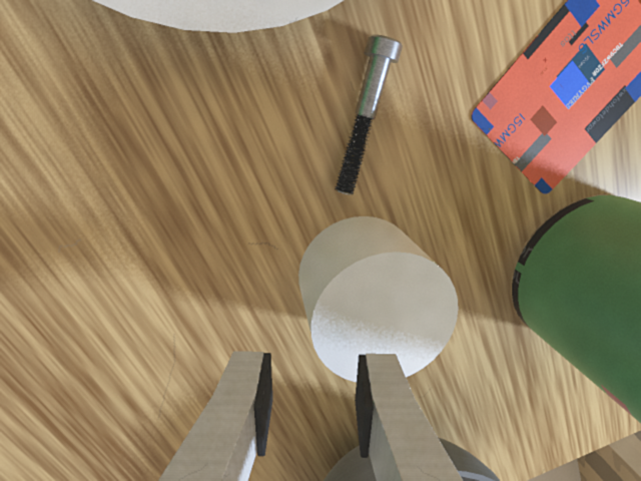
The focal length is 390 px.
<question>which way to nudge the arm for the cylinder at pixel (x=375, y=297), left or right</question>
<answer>right</answer>
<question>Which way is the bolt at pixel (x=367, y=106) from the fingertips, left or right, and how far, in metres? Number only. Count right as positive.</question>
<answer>0.018</answer>
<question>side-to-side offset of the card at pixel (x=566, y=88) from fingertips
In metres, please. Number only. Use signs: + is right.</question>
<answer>0.101</answer>
